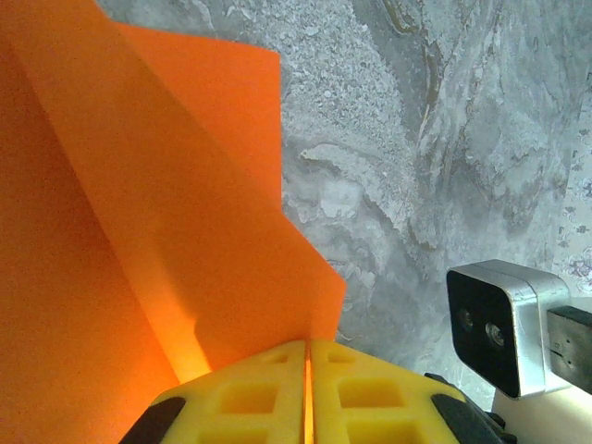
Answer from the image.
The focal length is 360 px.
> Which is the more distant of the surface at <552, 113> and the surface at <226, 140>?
the surface at <552, 113>
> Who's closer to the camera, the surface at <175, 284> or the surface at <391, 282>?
the surface at <175, 284>
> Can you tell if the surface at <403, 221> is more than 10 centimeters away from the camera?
yes
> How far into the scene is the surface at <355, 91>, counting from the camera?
14 centimeters
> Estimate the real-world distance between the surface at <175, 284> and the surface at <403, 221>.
12 centimeters
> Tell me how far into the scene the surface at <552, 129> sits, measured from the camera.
36 centimeters
